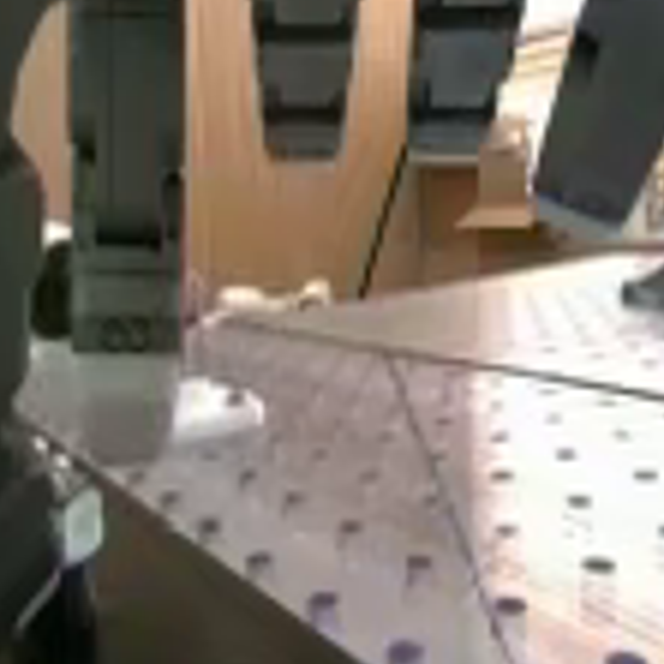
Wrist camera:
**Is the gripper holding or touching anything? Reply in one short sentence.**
The gripper doesn't appear to be holding anything.

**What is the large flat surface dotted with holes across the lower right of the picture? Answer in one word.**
Table

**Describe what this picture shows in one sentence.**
A blurry close view shows a pale table surface with rows of dark holes, dark mechanical parts at the left, and dark objects against a light wood-coloured background at the top.

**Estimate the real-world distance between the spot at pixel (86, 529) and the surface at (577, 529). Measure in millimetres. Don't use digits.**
One hundred eight millimetres

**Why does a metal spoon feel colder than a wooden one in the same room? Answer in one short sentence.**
Metal conducts heat away from your hand faster than wood does.

